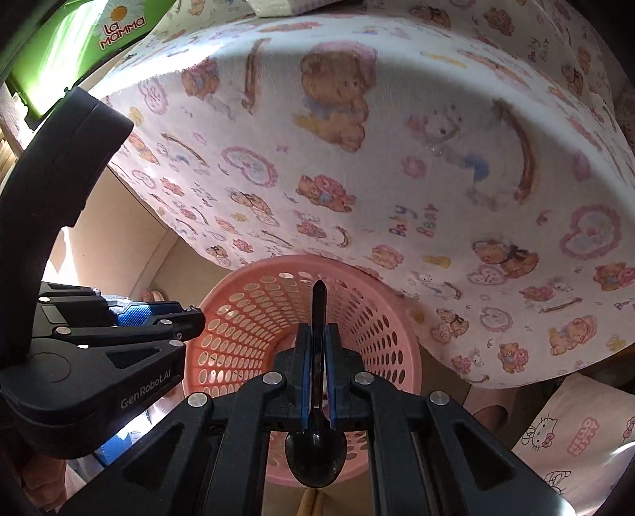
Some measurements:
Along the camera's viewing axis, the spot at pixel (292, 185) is 12.7 cm out.
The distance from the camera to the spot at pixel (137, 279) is 44.6 cm.
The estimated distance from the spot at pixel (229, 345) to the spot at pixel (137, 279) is 33.7 cm.
